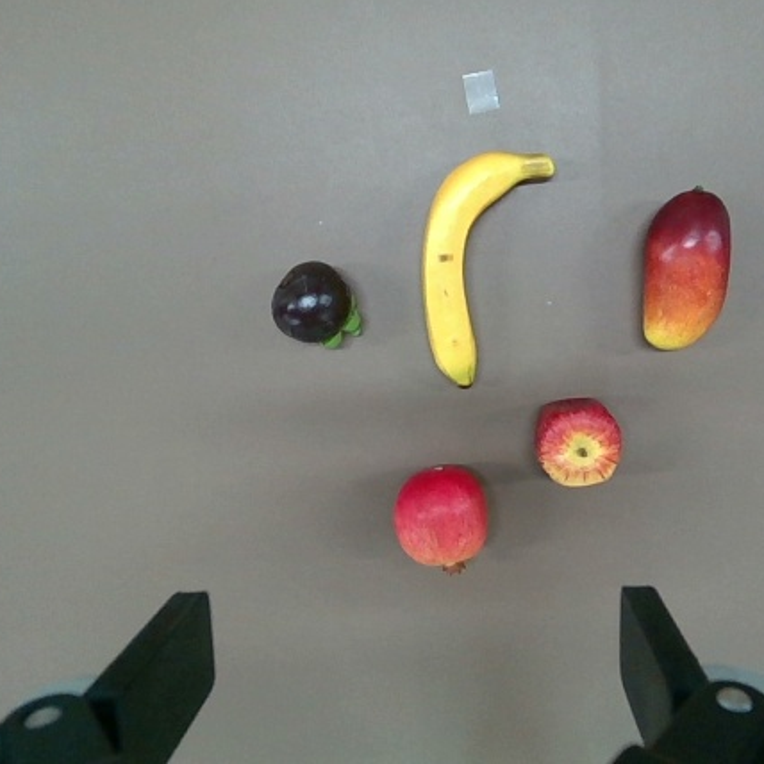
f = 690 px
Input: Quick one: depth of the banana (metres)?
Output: 0.516 metres.
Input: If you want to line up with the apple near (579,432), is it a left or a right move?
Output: Right.
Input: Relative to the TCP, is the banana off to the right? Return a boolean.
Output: True
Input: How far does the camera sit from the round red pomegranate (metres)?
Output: 0.536 metres.
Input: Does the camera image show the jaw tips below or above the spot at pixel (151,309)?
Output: Below.
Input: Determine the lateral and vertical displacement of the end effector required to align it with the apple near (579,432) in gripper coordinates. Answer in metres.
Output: Right by 0.096 metres, down by 0.037 metres.
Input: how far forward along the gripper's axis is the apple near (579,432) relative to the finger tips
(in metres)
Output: 0.356 metres.
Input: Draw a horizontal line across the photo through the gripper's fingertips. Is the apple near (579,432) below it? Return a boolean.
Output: False.
